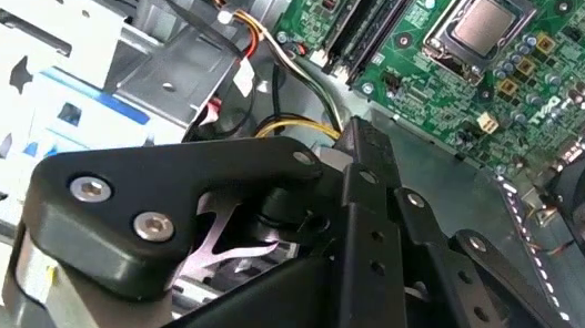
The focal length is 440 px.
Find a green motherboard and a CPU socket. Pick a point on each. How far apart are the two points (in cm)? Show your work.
Green motherboard: pixel (501, 53), depth: about 30.7 cm
CPU socket: pixel (491, 12), depth: about 28.8 cm
Gap across the image: about 2.6 cm
Depth gap = 30.7 - 28.8 = 1.9 cm
Straight-line distance = sqrt(gap across the image^2 + depth gap^2) = sqrt(2.6^2 + 1.9^2) = 3.2 cm
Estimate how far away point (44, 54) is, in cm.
17.4
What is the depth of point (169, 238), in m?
0.076
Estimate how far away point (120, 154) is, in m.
0.088
